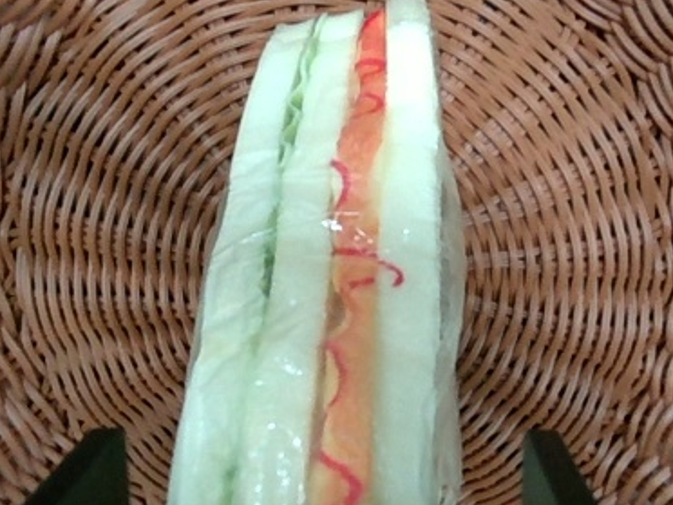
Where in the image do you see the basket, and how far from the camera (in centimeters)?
[668, 172], 21.1 centimeters

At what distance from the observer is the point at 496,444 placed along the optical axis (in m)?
0.235

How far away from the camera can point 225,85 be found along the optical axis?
0.220m

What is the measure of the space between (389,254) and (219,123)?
0.103 meters

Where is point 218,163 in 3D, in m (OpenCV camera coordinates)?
(-0.038, -0.029, 0.227)

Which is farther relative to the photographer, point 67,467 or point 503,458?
point 503,458

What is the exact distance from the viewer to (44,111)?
23.0cm

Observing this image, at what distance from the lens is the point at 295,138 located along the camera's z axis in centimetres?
16.1

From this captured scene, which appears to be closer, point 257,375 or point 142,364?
point 257,375

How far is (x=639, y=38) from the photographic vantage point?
0.634 ft

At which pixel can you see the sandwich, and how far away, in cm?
[335, 355], 13.3 cm

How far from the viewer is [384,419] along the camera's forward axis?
0.129 metres

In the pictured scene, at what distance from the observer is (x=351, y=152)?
0.506 feet

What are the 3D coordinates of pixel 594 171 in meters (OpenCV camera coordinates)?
(0.080, -0.025, 0.211)

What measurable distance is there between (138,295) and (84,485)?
11.1 cm

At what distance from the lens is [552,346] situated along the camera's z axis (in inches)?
8.84

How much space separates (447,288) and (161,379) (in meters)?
0.131

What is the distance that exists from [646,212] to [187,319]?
6.03 inches

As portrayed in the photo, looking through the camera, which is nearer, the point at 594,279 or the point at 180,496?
the point at 180,496
